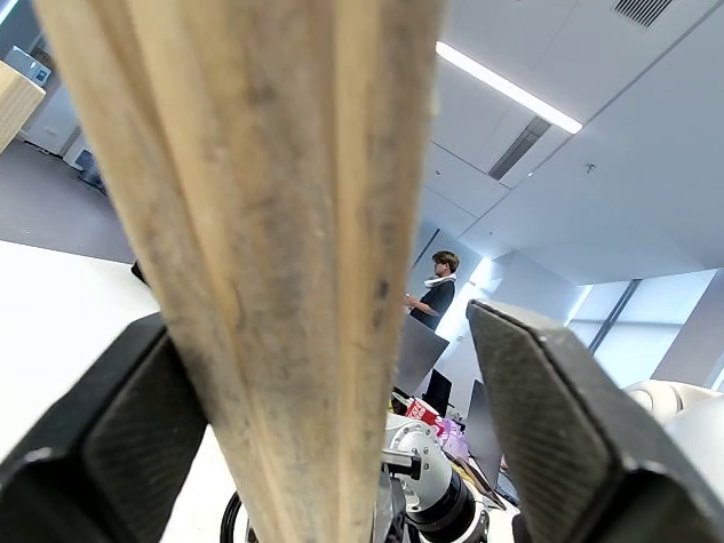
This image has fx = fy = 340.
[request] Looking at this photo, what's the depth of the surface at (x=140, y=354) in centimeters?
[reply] Around 6.1 centimetres
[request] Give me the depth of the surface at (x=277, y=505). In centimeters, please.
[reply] Around 8.4 centimetres
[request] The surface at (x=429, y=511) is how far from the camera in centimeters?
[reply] Around 29.3 centimetres
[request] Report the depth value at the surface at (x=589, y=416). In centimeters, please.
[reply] Around 5.0 centimetres
